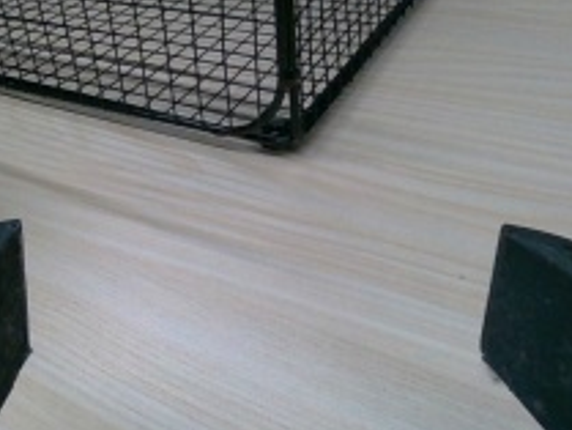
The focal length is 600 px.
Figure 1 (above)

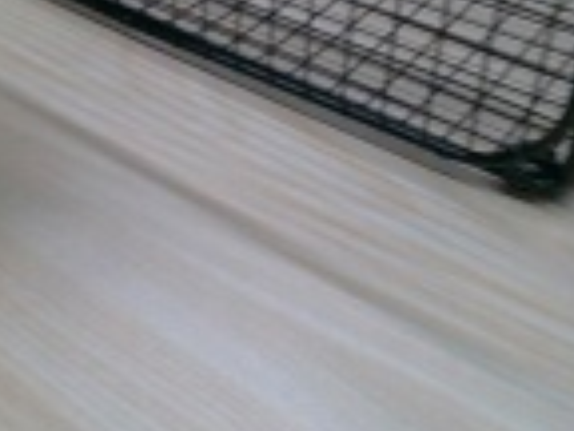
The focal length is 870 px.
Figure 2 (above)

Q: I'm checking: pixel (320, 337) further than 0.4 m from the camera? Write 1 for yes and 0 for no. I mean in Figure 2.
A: 0
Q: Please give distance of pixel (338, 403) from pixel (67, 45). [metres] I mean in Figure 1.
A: 0.261 m
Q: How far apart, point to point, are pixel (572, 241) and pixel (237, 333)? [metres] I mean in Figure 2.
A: 0.091 m
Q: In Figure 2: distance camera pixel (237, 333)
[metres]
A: 0.208 m
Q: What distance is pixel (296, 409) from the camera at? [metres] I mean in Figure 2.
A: 0.194 m
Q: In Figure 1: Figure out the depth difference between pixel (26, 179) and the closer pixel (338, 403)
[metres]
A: 0.075 m
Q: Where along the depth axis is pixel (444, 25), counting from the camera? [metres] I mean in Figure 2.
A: 0.299 m
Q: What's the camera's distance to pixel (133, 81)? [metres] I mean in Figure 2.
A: 0.278 m
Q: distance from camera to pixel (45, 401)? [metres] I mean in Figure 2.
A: 0.192 m
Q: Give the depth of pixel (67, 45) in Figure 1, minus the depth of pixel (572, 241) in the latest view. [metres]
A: 0.091 m
